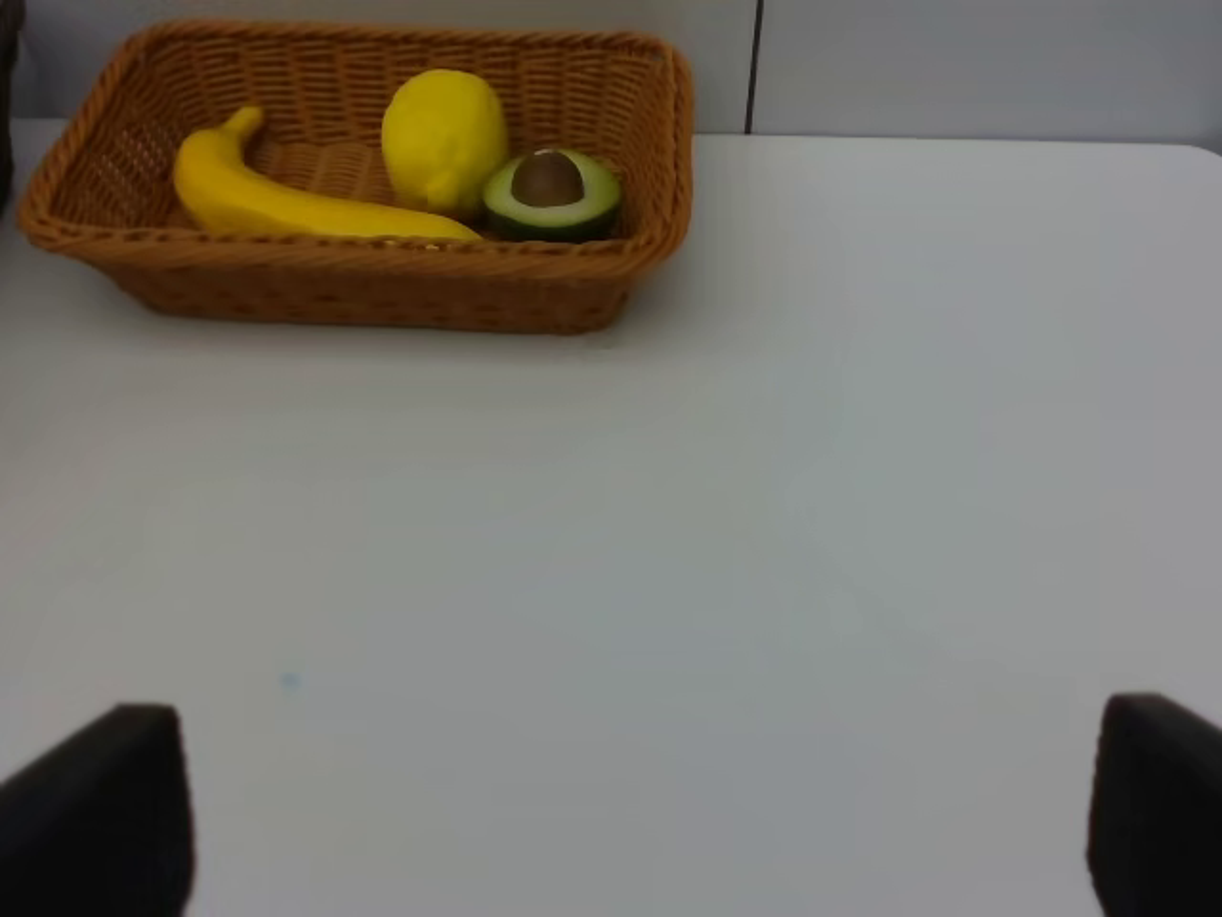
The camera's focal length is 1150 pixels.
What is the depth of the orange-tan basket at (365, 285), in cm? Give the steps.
Physical size ≈ 29.8 cm
Edges: (38, 167), (693, 186)
Size in the image = √((693 − 38)² + (186 − 167)²) = 655 px
Distance from the camera = focal length × physical size ÷ size in the image = 1150 × 29.8 ÷ 655 = 52.3 cm
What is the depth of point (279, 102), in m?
0.638
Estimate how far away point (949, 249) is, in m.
0.598
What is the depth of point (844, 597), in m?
0.444
